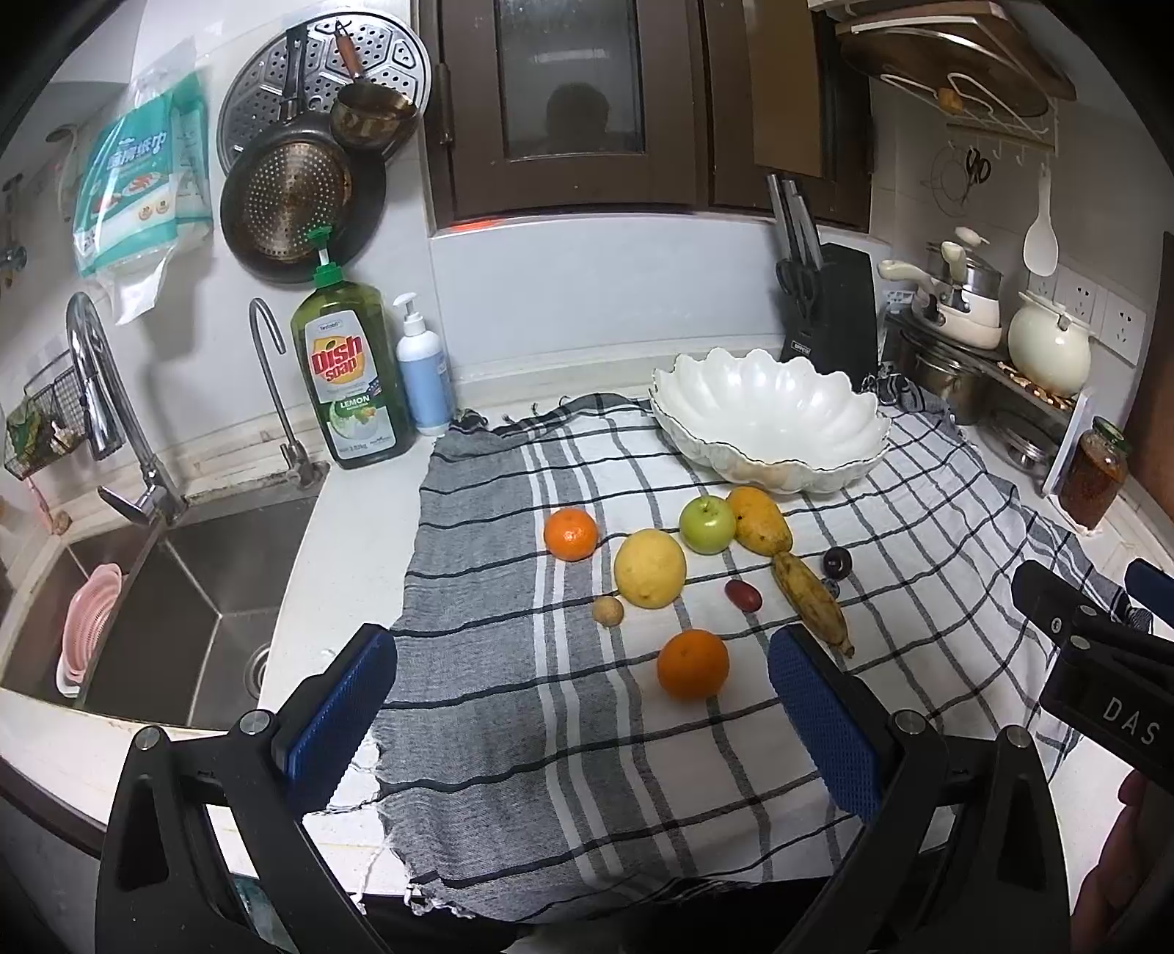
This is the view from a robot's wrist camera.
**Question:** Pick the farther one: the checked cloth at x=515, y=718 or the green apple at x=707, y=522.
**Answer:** The green apple, it's more distant.

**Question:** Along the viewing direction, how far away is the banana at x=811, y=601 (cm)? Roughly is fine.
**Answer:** Depth: 30 cm.

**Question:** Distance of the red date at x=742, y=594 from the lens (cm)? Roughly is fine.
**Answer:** The red date at x=742, y=594 sits about 32 cm away.

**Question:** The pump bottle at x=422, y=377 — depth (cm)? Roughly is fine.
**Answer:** Somewhere near 52 cm.

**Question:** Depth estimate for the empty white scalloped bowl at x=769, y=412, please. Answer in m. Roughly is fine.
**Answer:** About 0.55 m from the camera.

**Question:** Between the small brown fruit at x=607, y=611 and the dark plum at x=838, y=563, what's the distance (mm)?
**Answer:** It's about 199 mm.

